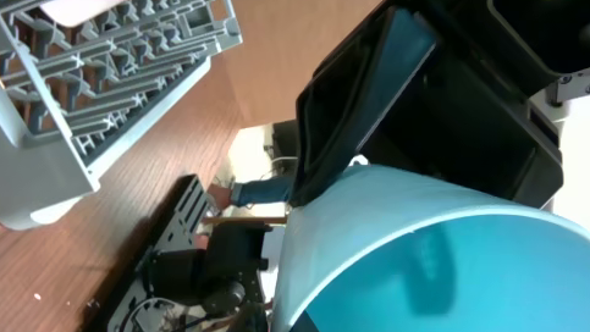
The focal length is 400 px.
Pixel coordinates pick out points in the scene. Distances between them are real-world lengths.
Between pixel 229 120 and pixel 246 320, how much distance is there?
2.651 feet

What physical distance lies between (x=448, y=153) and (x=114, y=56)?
0.432 metres

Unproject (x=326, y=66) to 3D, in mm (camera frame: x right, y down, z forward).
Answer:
(14, -44, 181)

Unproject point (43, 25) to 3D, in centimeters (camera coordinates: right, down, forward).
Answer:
(-23.8, -13.4, 36.2)

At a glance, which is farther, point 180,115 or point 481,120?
point 180,115

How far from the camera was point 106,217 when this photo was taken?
1.416 feet

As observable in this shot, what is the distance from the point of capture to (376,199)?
0.095m

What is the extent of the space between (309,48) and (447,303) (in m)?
0.795

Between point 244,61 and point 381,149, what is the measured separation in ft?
2.431

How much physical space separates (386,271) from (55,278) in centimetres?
33.7

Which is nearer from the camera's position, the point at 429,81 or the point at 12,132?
the point at 429,81

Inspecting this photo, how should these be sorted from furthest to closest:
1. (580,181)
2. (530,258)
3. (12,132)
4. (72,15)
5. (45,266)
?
(72,15) → (45,266) → (580,181) → (12,132) → (530,258)

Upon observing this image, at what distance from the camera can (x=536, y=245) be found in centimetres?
9.6

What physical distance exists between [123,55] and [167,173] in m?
0.179

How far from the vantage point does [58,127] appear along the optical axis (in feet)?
0.852

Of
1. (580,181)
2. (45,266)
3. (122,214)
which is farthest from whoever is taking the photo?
(122,214)

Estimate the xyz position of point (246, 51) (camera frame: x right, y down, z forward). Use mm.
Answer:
(-108, -249, 873)

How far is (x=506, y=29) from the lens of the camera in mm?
158

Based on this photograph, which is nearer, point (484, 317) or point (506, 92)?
point (484, 317)

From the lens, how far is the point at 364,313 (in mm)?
135

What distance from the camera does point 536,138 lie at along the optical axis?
0.166 meters

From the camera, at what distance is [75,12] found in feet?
1.202

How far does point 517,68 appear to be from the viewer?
6.57 inches
